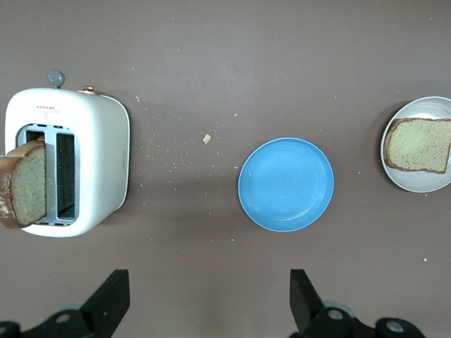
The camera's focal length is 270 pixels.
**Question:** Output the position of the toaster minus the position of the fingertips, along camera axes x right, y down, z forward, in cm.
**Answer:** (-19.5, -12.9, 22.1)

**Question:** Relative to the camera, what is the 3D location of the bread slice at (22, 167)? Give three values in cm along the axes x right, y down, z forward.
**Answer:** (-26.0, -0.6, 34.3)

